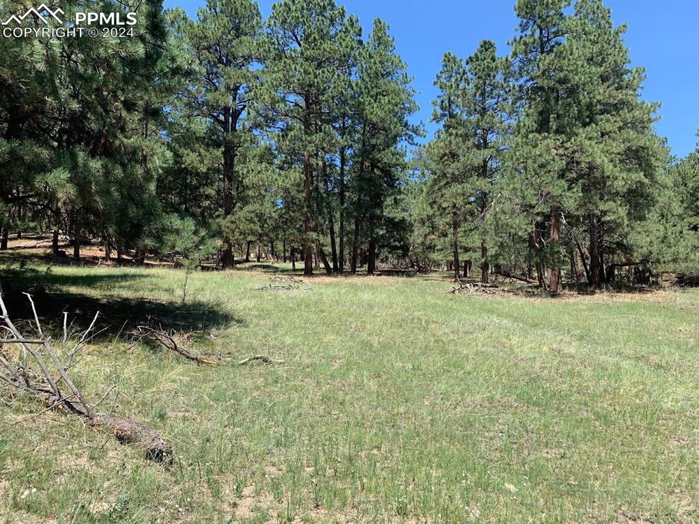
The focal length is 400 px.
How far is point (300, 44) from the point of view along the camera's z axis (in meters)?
22.9

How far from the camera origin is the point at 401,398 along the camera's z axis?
18.4 feet

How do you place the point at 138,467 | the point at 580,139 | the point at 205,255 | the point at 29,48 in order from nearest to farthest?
the point at 138,467, the point at 29,48, the point at 205,255, the point at 580,139

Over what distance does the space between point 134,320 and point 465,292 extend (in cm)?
1432

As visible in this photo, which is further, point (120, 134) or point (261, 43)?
point (261, 43)

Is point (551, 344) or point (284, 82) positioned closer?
point (551, 344)

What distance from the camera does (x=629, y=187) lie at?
1706 cm

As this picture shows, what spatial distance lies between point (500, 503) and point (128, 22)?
27.9 feet

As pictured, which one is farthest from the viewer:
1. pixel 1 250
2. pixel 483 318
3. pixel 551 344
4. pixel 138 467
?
pixel 1 250

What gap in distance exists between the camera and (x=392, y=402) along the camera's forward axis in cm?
545

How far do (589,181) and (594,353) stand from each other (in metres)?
11.6

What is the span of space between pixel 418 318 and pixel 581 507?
783cm

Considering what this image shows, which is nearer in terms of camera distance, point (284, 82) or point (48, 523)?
point (48, 523)

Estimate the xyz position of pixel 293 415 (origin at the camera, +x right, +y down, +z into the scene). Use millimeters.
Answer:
(-669, 1851, 4770)

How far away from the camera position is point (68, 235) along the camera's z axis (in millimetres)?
7480

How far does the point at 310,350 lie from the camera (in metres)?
7.60

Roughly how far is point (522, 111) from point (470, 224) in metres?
6.25

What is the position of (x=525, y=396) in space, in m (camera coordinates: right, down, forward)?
(2.63, 2.00, 5.91)

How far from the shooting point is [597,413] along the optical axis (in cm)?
542

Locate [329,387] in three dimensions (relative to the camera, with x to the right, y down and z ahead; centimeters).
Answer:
(-30, 185, 586)

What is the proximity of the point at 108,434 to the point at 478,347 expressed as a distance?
6.86 m

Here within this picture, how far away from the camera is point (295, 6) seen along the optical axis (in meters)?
22.0

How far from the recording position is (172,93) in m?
7.50
